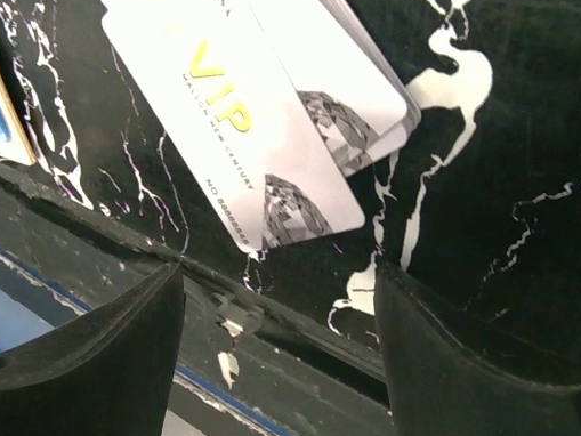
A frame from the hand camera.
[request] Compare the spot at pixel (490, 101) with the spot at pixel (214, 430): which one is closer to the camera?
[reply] the spot at pixel (490, 101)
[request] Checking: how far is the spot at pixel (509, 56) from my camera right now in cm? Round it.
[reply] About 10 centimeters from the camera.
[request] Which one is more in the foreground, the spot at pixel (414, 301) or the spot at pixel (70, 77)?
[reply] The spot at pixel (414, 301) is in front.
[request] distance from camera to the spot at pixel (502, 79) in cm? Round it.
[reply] Looks like 10 centimeters.
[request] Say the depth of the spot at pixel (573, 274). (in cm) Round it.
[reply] It's 12 centimeters away.
